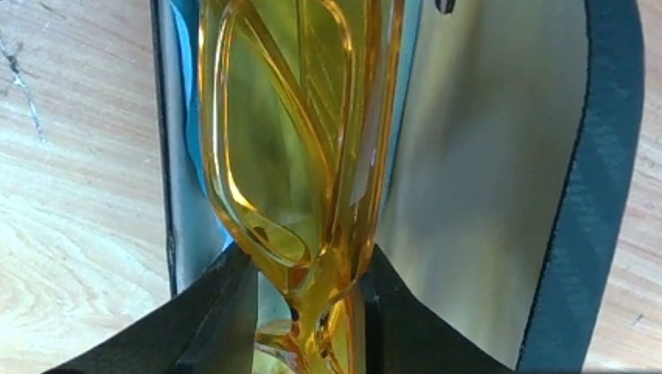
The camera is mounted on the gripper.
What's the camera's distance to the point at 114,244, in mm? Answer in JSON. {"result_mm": 179}
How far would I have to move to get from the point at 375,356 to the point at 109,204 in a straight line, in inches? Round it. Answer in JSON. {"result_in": 4}
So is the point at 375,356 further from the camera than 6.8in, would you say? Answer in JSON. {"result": false}
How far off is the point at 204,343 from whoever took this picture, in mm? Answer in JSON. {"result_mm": 89}
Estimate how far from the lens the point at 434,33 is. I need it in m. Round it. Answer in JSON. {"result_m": 0.13}
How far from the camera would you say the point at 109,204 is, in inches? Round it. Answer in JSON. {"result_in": 7}
